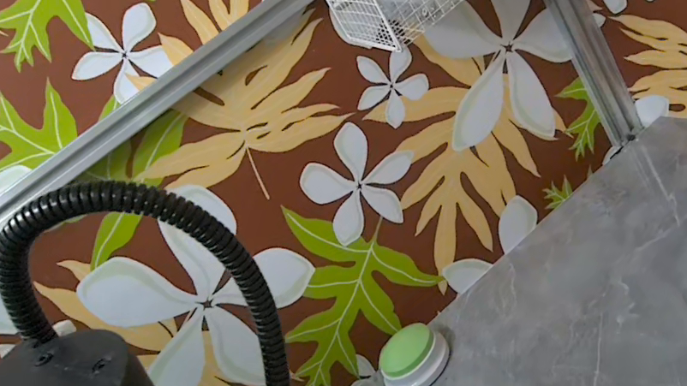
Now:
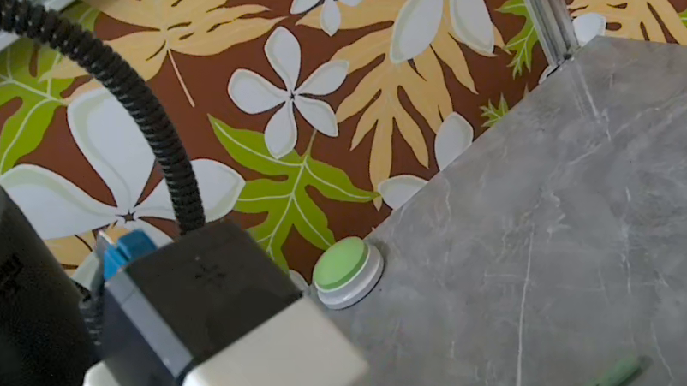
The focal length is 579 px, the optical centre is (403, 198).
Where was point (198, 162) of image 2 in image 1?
[271, 251]
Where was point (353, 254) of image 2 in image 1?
[419, 341]
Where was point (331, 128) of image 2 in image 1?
[397, 215]
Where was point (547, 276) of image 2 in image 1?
[618, 369]
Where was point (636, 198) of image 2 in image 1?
out of view
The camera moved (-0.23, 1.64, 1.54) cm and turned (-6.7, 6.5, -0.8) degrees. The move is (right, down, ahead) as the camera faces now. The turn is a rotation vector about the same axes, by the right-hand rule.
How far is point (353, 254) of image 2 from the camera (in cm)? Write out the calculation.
In image 1: (419, 341)
Lens distortion: small, but non-square pixels can throw off triangulation
Depth ≈ 66.7 cm
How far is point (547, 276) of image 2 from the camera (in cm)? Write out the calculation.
In image 1: (618, 369)
Lens distortion: small, but non-square pixels can throw off triangulation
Depth ≈ 53.6 cm
